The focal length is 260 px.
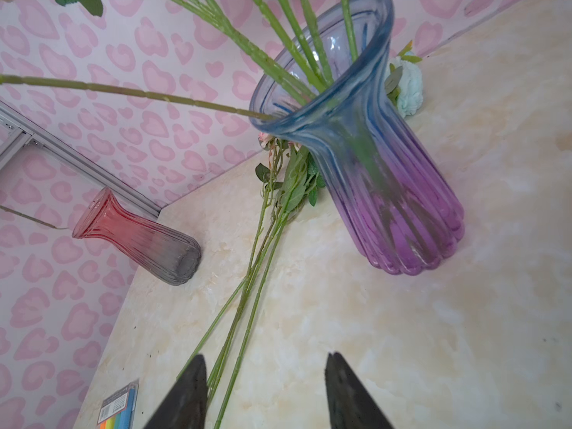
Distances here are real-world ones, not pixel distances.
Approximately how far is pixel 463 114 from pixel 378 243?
0.219 meters

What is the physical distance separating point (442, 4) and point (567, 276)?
401 millimetres

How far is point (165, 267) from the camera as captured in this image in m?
0.491

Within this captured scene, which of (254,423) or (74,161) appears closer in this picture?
(254,423)

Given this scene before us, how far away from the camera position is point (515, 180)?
274 millimetres

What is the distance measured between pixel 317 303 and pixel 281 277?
0.242ft

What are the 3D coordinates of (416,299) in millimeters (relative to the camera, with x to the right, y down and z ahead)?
(129, 80, 269)

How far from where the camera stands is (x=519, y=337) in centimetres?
21.5

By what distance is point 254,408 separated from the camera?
307 mm

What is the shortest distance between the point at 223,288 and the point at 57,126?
64.1cm

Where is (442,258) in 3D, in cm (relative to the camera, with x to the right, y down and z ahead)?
(14.9, 4.1, 26.3)

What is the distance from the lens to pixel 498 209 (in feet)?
0.884

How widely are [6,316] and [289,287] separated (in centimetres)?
67.6

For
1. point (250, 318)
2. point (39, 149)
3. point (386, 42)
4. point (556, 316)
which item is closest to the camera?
point (386, 42)

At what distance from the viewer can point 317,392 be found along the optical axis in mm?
277

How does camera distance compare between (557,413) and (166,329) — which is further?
(166,329)

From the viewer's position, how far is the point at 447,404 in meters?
0.217

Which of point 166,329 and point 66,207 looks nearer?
point 166,329

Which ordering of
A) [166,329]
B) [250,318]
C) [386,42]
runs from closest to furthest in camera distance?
[386,42]
[250,318]
[166,329]

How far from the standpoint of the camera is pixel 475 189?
0.956 feet

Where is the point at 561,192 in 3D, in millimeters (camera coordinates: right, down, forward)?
(239, -18, 249)

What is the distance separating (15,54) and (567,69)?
3.014 feet

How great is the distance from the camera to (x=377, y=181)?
0.669ft
